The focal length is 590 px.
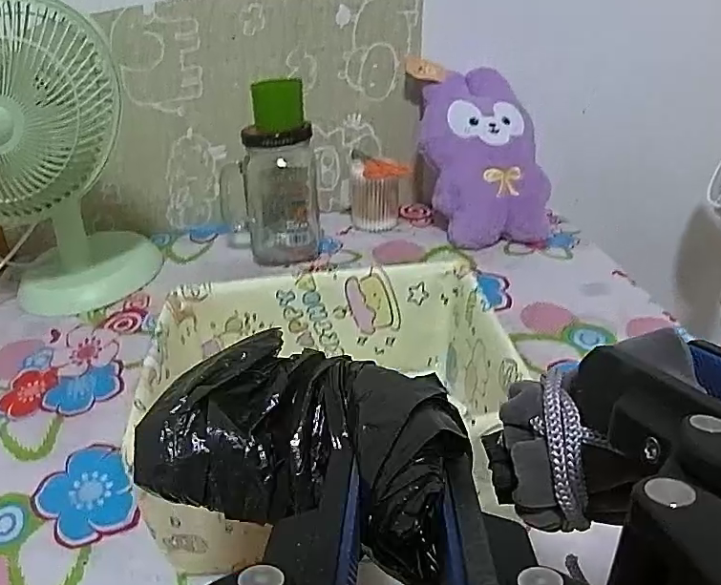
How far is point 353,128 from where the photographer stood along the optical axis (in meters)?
0.710

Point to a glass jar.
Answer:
[282, 201]

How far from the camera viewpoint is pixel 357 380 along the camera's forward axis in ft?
0.437

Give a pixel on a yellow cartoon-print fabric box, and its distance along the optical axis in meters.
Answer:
(387, 282), 0.382 meters

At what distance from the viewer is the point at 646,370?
0.356 ft

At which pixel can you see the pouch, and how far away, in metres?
[530,470], 0.143 metres

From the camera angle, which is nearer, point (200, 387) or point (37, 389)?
point (200, 387)

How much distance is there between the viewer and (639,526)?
0.064m

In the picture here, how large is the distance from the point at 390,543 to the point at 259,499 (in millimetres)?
40

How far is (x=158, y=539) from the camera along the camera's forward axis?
0.267m

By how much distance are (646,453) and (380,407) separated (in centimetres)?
5.5

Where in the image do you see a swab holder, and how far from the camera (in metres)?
[377,197], 0.666 metres

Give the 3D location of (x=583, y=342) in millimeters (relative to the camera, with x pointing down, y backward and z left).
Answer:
(41, -469, -188)

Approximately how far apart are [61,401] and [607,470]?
1.427ft

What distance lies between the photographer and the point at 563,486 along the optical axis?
5.35 inches

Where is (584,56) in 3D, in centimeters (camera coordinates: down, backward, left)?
(-32.0, -70.5, -29.7)

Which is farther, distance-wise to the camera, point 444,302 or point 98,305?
point 98,305

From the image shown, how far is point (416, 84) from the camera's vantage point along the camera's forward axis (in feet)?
2.235

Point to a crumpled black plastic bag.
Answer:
(272,432)

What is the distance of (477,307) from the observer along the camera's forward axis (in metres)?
0.342

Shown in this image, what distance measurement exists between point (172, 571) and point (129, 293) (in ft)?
1.164

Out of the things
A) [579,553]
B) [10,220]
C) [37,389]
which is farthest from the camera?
[10,220]

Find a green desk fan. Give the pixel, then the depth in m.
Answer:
(14, 144), 0.424 m
